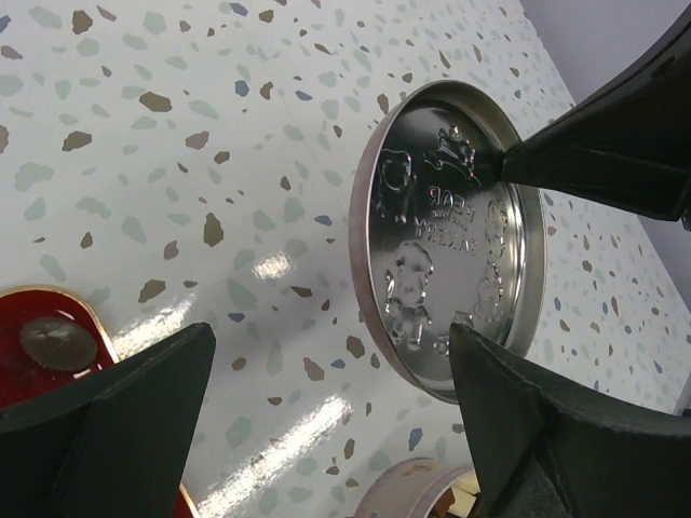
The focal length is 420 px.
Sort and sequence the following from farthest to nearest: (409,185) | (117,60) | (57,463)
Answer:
1. (117,60)
2. (409,185)
3. (57,463)

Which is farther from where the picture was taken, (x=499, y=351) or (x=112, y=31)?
(x=112, y=31)

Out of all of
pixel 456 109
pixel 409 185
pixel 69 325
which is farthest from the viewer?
pixel 69 325

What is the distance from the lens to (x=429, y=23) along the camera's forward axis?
1.663 ft

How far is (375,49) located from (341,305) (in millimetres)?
283

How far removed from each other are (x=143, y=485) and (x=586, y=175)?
21.5cm

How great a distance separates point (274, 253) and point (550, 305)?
1.081ft

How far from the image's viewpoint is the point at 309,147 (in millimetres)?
362

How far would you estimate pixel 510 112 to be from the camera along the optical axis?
1.791ft

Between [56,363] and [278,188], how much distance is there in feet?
0.62

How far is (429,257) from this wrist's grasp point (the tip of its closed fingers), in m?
0.06

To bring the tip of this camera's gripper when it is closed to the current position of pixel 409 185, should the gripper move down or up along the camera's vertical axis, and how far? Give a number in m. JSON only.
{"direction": "up", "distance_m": 0.057}

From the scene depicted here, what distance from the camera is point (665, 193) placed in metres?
0.18

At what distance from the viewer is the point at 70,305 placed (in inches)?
8.88

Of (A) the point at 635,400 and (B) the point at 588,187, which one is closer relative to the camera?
(B) the point at 588,187

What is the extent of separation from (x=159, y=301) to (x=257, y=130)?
15.8 centimetres

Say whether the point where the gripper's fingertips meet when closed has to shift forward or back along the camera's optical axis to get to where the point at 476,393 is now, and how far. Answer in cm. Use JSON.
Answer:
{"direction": "back", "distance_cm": 3.1}

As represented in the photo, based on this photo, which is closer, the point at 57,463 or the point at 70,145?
the point at 57,463

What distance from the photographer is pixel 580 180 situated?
205 mm

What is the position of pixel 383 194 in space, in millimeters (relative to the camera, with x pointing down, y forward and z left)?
(-27, 166, -12)

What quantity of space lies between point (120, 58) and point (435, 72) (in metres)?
0.33

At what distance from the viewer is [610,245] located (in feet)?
1.92

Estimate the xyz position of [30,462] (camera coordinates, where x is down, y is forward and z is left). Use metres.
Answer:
(0.030, 0.063, 0.049)

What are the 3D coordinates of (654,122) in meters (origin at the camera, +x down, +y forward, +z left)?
(-0.059, 0.175, -0.127)

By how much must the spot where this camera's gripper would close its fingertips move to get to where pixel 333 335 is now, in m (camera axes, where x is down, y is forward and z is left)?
(0.031, 0.176, 0.007)

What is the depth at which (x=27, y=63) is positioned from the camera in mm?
265

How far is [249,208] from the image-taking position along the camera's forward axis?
317 mm
